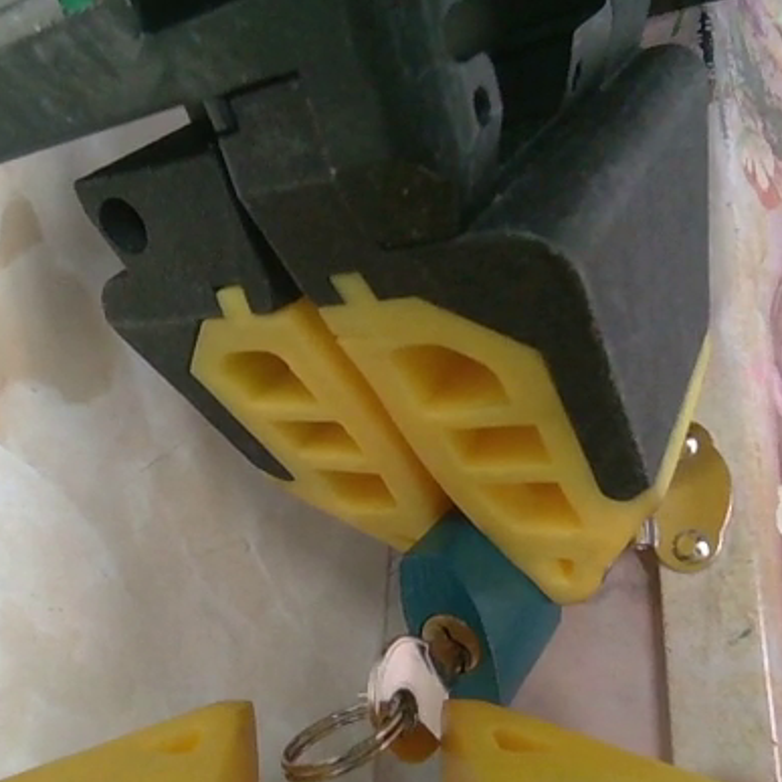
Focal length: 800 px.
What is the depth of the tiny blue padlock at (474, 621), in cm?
9.8
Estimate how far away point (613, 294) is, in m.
0.06
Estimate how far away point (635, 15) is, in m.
0.09
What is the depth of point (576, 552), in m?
0.09
